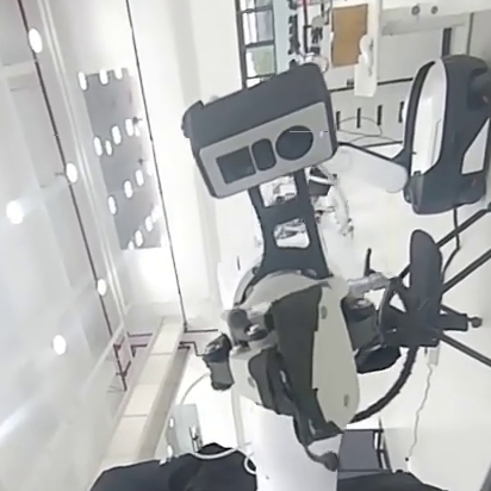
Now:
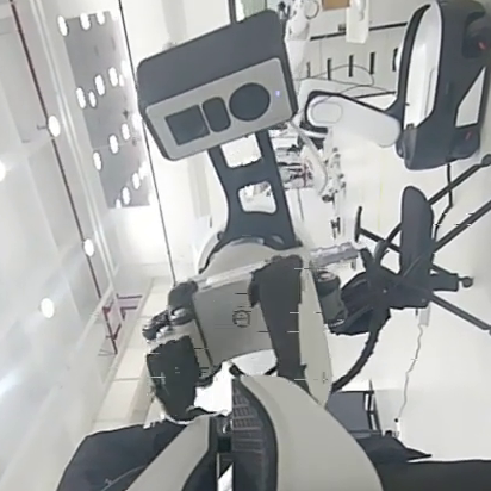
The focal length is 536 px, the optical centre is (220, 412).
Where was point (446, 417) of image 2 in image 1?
[459, 455]
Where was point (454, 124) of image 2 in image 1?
[460, 172]
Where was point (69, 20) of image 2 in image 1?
[89, 76]
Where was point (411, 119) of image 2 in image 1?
[418, 167]
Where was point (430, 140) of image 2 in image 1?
[437, 186]
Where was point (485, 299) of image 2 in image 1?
out of view
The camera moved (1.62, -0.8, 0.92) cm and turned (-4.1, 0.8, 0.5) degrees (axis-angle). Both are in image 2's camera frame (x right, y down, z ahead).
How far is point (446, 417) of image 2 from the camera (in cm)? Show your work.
Match in image 1: (459, 455)
Lens distortion: small
With the camera's turn undone = (459, 455) rotated by (4.1, -0.8, -0.5) degrees = (450, 414)
Disparity in x = 450 - 446 = 4 px, too small to triangulate
Depth ≈ 318.2 cm
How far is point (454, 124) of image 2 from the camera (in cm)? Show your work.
Match in image 1: (460, 172)
Lens distortion: small
With the camera's turn undone = (460, 172) rotated by (4.1, -0.8, -0.5) degrees = (457, 124)
Disparity in x = 457 - 454 = 3 px, too small to triangulate
Depth ≈ 239.7 cm
